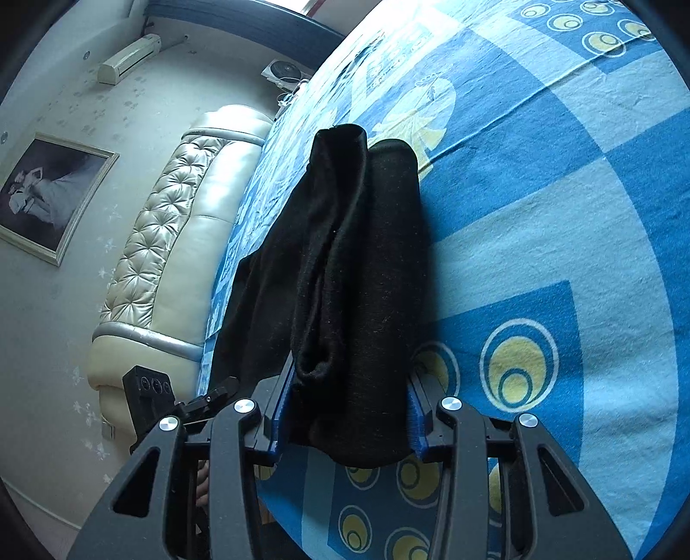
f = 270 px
Query: Out of the point located at (353, 267) and the spot at pixel (167, 186), which is closer in? Tell me briefly.
Result: The point located at (353, 267).
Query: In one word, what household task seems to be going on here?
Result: Folding
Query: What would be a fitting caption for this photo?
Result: A two-jawed gripper reaches for a dark bundle on a bed in a bedroom.
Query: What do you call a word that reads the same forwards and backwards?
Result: A word that reads the same in both directions is called a palindrome.
Query: How far is the padded cream headboard located at (173, 241) from where the picture was taken? Report lengths in metres. Tell me briefly.
Result: The depth is 1.060 m.
Query: How far away does the spot at pixel (440, 408) sit from the point where this was shot? Report lengths in metres. Tell me briefly.
Result: I'd say 0.077 m.
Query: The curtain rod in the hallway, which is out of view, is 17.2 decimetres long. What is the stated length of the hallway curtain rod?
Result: 17.2 decimetres
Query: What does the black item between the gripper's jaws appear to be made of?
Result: It appears to be made of soft fabric.
